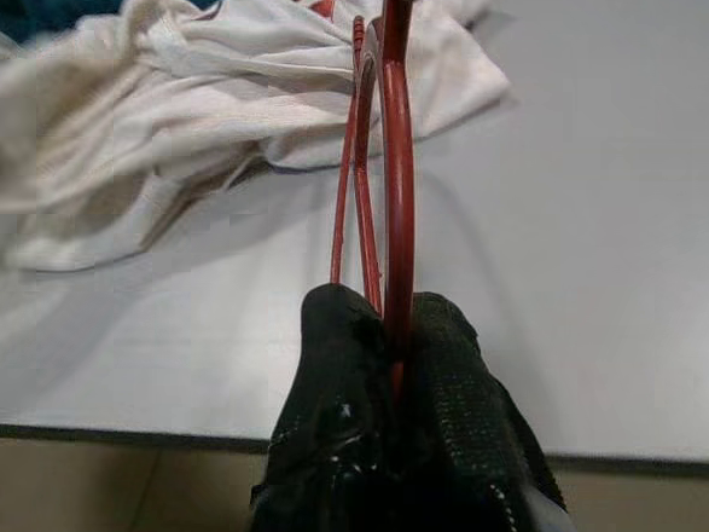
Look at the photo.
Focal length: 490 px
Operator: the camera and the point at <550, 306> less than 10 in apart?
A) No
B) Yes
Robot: B
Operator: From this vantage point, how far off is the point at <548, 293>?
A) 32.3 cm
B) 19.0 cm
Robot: B
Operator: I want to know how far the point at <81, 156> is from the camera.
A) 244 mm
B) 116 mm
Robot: A
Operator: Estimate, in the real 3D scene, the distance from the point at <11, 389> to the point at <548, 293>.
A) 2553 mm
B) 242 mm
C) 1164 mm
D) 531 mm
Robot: B
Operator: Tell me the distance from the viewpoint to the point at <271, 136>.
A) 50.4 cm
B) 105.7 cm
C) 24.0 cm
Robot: C
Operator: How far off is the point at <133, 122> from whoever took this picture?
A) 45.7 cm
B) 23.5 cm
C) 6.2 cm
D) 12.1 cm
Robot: B
